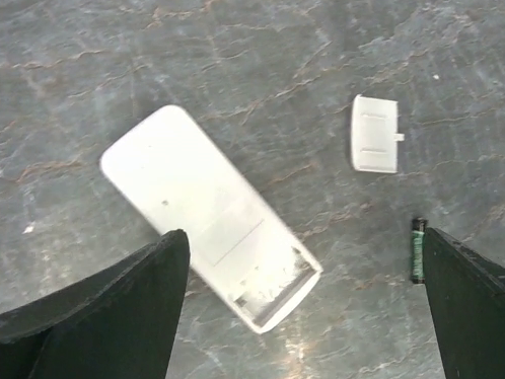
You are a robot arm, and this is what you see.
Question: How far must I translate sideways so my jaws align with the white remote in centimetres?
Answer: 5cm to the left, more or less.

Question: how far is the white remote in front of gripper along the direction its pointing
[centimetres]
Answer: Estimated 6cm.

